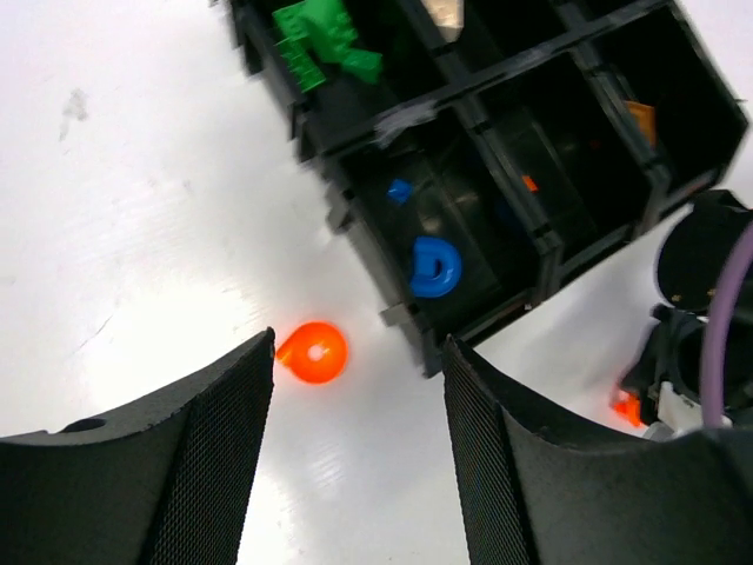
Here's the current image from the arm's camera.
| left or right from the jaws to the tiny blue brick at pixel (401, 188) | right |
| forward gap from the gripper tips along the tool axis to the tiny blue brick at pixel (401, 188) (cm) | 23.3 |
